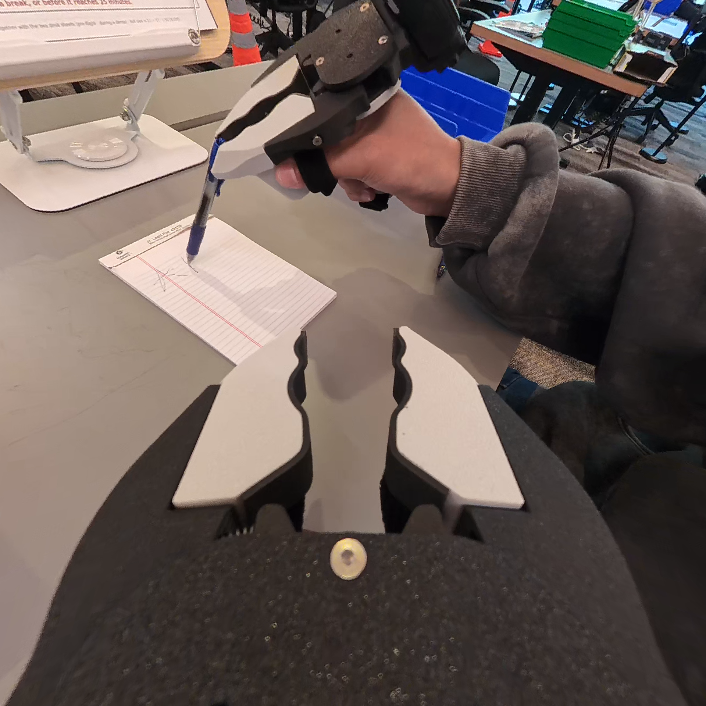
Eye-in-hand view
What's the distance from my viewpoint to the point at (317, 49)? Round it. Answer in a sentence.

The z-distance from the camera to the point at (317, 49) is 19 cm.

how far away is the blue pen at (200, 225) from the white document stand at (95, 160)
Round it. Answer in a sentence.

The distance from the white document stand at (95, 160) to the blue pen at (200, 225) is 25 cm.

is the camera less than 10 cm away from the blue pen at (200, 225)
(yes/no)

no

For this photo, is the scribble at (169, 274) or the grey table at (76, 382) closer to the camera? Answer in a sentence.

For the scribble at (169, 274) versus the grey table at (76, 382), closer to the camera is the grey table.

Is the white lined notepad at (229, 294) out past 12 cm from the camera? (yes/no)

yes

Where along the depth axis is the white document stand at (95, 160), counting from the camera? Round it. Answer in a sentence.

Along the camera's viewing axis, the white document stand at (95, 160) is 37 cm out.

